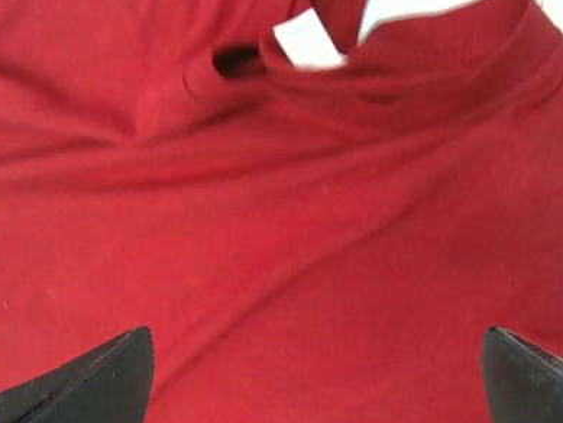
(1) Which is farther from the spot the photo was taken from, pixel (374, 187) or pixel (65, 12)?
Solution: pixel (65, 12)
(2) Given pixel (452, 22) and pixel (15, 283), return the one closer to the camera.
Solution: pixel (452, 22)
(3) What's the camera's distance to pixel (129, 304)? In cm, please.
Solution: 33.3 cm
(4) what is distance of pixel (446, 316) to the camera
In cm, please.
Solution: 26.7 cm
